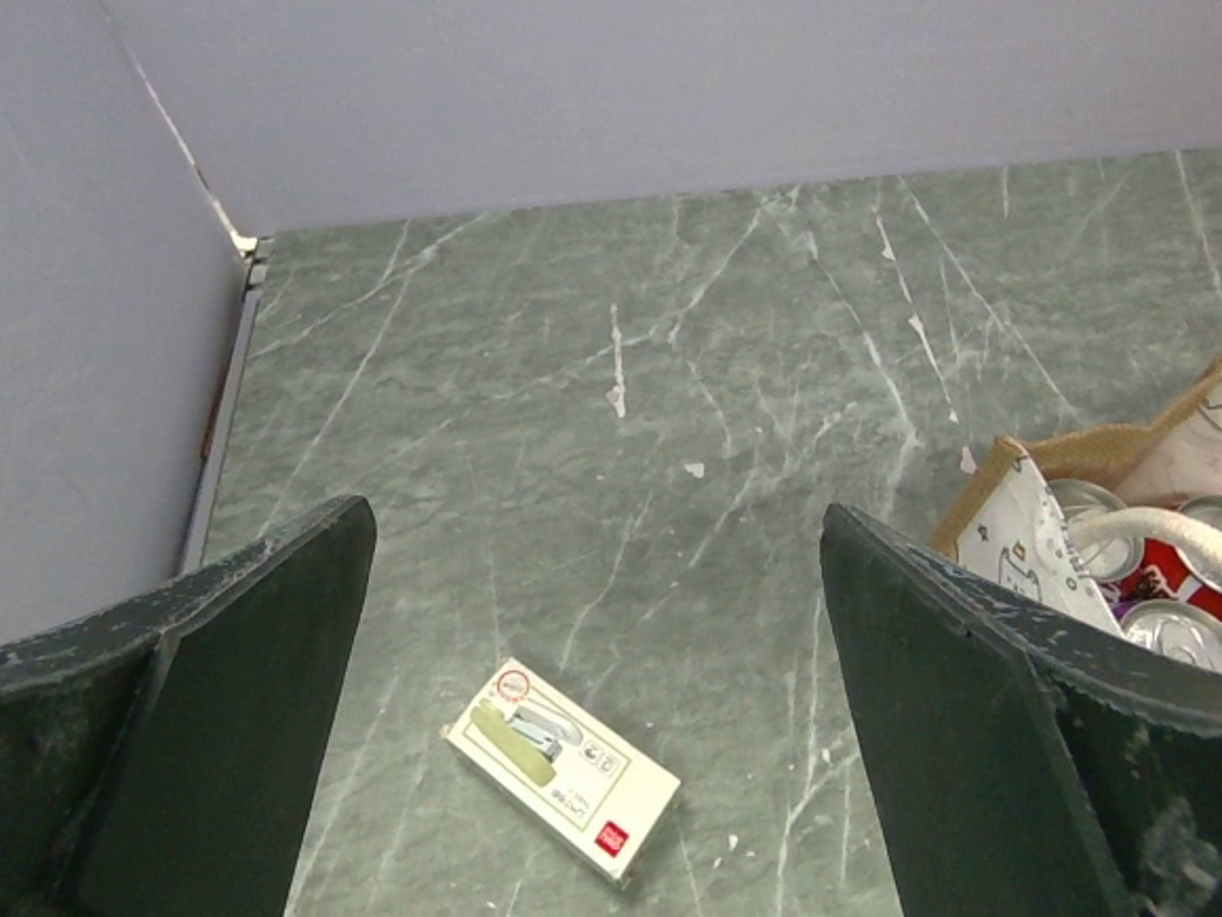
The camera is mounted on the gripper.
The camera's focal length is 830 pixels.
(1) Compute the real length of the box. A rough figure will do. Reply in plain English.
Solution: I'd say 110 mm.
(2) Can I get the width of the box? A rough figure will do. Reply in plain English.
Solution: That'd be about 53 mm.
